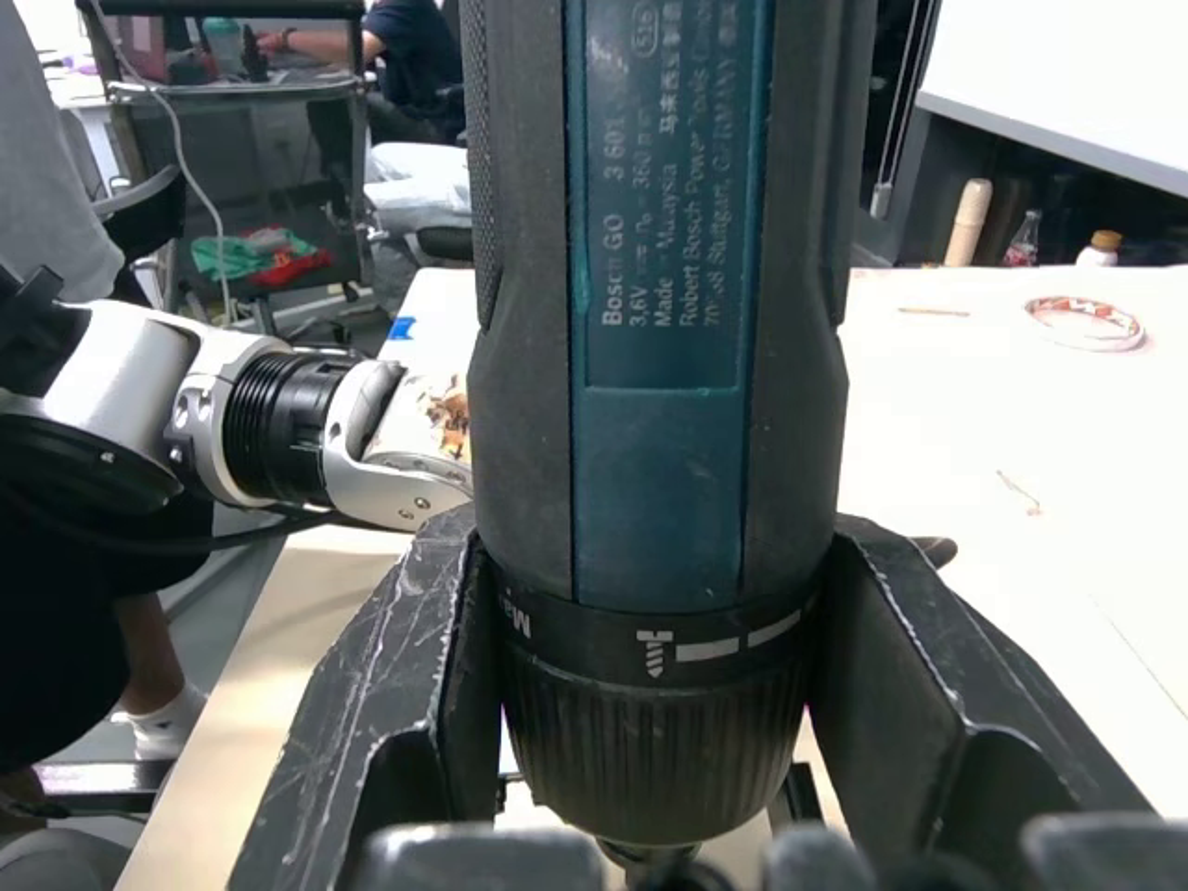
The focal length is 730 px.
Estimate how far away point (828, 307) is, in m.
0.07
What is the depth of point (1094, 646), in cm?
31.1
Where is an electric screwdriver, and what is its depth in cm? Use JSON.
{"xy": [665, 147], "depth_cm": 5.9}
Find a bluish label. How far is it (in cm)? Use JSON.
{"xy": [671, 64], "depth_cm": 5.7}
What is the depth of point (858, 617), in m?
0.07
